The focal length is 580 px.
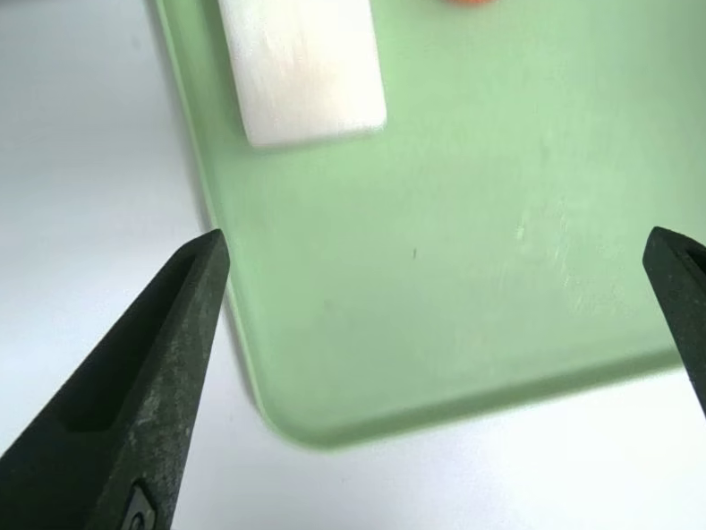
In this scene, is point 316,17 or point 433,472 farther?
point 433,472

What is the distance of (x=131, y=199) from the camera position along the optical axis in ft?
0.886

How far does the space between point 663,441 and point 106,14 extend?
1.165ft

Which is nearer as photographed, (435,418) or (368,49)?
(368,49)

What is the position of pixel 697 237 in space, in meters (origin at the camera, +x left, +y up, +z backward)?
(-0.181, 0.014, -0.290)

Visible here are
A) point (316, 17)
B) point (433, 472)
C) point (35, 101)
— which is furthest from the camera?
point (433, 472)

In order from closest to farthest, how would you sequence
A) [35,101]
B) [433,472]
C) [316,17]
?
1. [316,17]
2. [35,101]
3. [433,472]

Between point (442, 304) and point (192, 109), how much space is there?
5.88 inches

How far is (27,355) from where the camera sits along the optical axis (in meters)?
0.281

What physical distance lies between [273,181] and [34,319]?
0.129 metres

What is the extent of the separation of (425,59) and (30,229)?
196 millimetres

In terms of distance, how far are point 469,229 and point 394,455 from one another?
0.125m

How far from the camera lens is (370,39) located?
0.237 meters

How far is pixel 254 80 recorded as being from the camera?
0.771ft

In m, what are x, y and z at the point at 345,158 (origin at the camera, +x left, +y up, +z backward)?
(0.003, 0.050, -0.271)

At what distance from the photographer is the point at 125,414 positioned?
0.078 metres

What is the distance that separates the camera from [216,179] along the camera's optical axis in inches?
10.58

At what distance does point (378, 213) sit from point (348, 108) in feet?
0.183

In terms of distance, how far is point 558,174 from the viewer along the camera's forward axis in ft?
0.916

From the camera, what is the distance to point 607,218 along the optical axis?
0.285m

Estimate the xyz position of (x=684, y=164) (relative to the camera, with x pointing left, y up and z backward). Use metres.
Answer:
(-0.169, 0.051, -0.282)

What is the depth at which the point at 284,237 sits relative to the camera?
0.276 meters
